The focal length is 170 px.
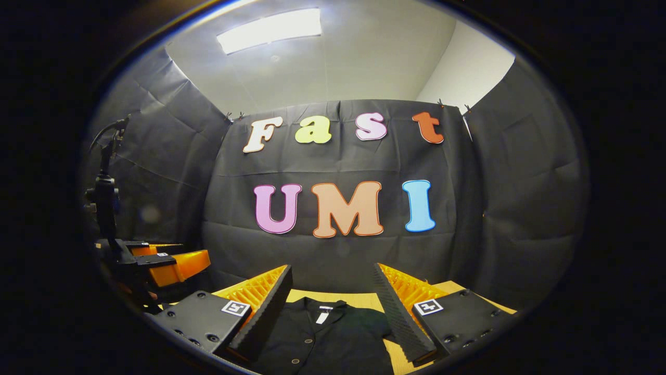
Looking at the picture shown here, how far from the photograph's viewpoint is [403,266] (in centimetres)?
74.8

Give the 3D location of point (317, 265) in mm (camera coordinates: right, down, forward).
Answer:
(-64, 350, 811)

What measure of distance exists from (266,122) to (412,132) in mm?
1016

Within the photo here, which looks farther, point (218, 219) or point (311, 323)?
point (218, 219)

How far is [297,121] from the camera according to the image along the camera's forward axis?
102.9 centimetres

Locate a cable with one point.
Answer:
(104,130)

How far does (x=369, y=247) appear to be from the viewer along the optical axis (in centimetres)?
79.8

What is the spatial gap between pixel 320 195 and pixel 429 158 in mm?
677

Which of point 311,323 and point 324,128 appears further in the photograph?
point 324,128

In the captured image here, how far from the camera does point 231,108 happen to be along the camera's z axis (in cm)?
188.7

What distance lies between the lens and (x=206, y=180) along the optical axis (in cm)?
98.1

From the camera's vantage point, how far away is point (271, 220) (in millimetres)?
897

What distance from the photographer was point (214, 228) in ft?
3.058

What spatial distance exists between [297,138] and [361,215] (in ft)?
2.169

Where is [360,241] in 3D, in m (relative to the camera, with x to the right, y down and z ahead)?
(0.152, 0.207, 0.810)

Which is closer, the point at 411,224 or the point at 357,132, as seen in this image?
the point at 411,224

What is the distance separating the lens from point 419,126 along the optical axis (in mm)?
893

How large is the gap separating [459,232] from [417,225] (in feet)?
0.911
